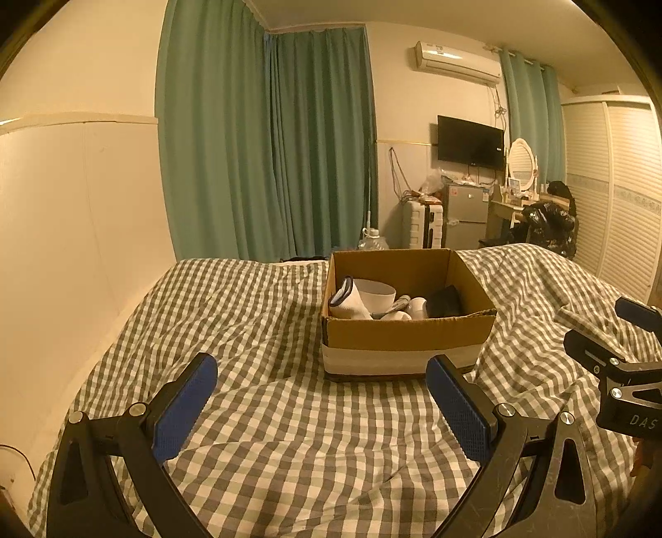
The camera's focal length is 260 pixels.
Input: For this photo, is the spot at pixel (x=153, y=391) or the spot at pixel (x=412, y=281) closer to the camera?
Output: The spot at pixel (x=153, y=391).
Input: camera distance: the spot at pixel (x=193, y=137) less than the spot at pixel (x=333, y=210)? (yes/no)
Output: Yes.
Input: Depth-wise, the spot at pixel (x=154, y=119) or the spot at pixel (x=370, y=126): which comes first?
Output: The spot at pixel (x=154, y=119).
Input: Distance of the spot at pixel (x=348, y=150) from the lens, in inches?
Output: 83.2 inches.
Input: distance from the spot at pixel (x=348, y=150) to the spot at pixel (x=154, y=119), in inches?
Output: 72.8 inches.
